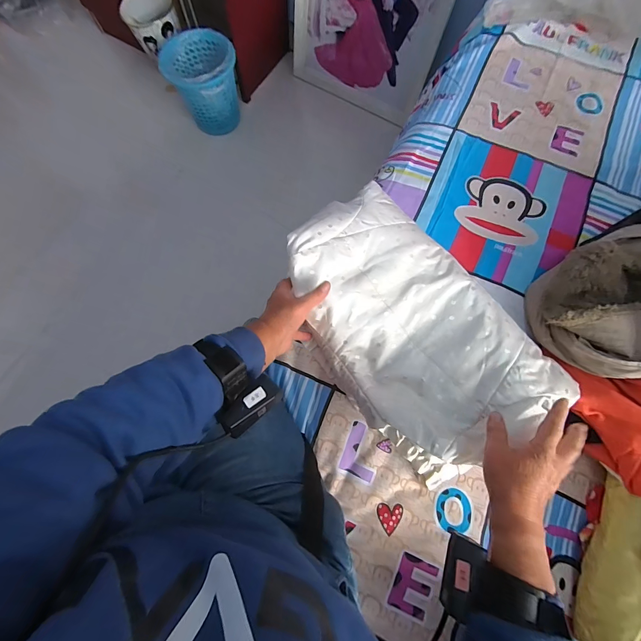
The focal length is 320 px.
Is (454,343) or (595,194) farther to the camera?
(595,194)

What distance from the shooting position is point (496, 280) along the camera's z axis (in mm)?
602

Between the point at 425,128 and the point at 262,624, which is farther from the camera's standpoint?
the point at 425,128

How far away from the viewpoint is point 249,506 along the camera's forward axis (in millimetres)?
405

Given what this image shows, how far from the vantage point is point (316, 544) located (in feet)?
1.27

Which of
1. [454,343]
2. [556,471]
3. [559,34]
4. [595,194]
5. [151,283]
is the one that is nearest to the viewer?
[556,471]

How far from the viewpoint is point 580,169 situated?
65.9 centimetres

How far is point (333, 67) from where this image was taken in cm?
136.1

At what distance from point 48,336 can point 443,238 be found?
1.71 meters

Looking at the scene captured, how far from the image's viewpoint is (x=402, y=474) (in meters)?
0.51

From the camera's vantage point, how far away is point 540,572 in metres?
0.31

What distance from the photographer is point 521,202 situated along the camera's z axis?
0.63 meters

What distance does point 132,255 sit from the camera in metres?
1.72

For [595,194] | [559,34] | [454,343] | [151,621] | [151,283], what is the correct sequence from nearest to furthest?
1. [151,621]
2. [454,343]
3. [595,194]
4. [559,34]
5. [151,283]

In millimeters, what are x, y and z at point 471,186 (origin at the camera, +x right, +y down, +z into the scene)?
(303, -268, 652)

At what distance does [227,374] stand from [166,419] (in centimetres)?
7.4

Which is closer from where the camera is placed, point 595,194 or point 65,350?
point 595,194

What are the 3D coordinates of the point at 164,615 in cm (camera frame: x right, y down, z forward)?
(-9.1, 17.2, 19.0)

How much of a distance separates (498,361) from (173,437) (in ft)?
1.40

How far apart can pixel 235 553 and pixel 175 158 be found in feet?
6.41

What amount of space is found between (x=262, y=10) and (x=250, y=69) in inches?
7.45

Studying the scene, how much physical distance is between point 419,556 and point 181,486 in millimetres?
365

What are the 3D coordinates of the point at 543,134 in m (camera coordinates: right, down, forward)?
(0.467, -0.390, 0.682)
